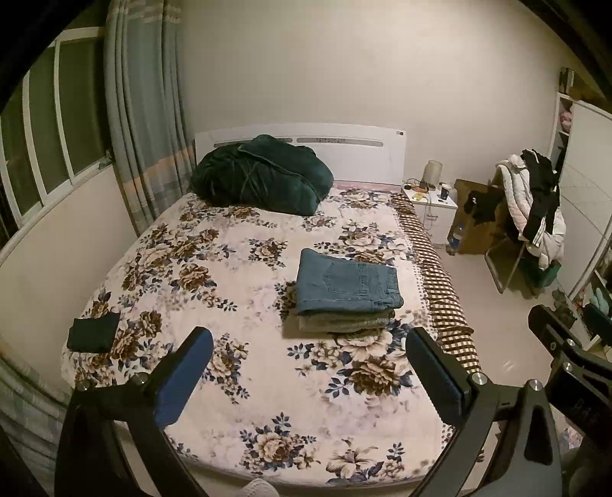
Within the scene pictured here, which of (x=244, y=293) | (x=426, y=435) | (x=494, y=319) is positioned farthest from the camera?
(x=494, y=319)

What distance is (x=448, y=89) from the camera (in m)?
1.348

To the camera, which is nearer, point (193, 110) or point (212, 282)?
point (212, 282)

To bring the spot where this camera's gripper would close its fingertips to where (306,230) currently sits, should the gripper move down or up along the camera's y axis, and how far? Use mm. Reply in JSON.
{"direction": "up", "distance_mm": 182}

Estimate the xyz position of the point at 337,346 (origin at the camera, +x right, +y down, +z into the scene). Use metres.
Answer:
(0.096, 0.302, 0.740)

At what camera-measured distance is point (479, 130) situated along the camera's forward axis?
1.494 meters

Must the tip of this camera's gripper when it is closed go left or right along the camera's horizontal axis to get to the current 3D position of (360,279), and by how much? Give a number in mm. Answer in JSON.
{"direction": "right", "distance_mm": 172}

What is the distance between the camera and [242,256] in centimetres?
109.9

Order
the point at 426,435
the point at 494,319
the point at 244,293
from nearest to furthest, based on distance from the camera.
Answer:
the point at 426,435
the point at 244,293
the point at 494,319

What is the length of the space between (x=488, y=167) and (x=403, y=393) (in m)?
2.266

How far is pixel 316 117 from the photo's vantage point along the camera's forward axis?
5.641 feet

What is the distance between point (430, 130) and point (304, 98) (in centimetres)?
111.8

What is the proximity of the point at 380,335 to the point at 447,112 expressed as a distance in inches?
76.56

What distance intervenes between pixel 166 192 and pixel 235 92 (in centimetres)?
108.9

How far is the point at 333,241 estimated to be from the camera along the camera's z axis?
121.6 cm

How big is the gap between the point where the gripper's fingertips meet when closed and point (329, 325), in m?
0.630

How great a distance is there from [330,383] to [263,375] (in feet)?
0.686

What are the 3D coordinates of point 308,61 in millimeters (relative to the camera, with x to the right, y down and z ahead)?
(-10, -1604, 1418)

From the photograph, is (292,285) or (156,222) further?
(156,222)

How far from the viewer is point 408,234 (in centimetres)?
125.5

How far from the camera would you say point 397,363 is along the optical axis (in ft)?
2.219

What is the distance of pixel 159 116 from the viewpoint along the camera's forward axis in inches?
53.93

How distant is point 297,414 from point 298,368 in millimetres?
153

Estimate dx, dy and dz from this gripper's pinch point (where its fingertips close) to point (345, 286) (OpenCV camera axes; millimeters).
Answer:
(117, 62, 612)

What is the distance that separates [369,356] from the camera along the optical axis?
70.5cm

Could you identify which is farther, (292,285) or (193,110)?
(193,110)

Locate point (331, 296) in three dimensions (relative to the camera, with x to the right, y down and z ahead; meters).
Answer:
(0.068, 0.121, 0.715)
